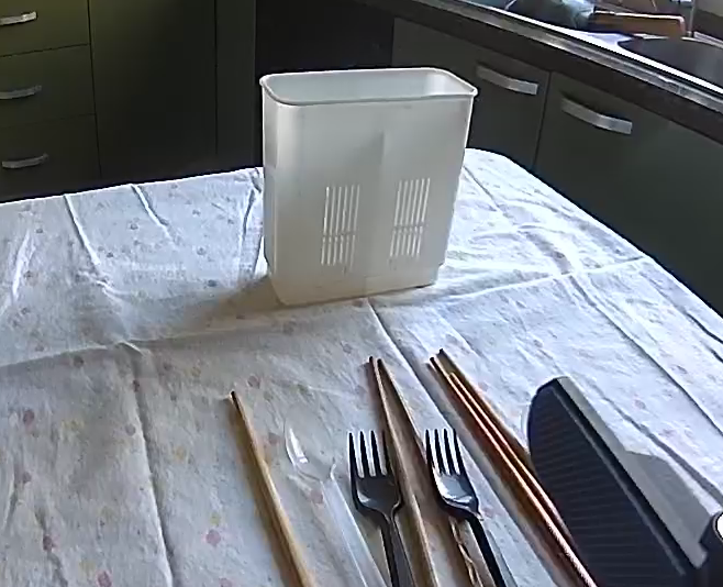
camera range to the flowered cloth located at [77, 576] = 29.1 cm
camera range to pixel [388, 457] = 38.2 cm
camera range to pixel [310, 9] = 147.3 cm
